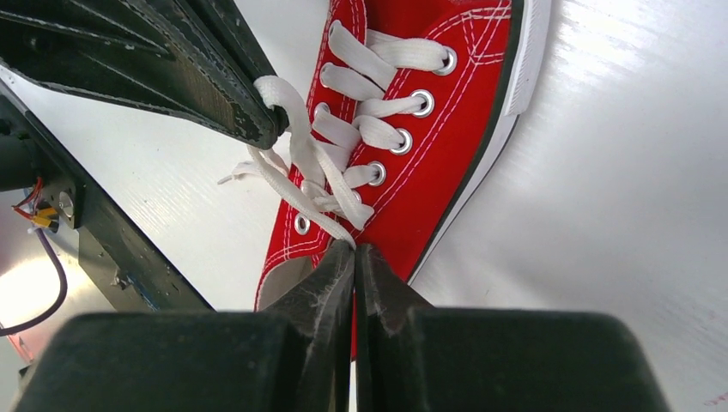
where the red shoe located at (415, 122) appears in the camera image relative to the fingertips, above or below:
above
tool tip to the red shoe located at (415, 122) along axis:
3cm
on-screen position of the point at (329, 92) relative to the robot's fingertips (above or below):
above
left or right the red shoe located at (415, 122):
right
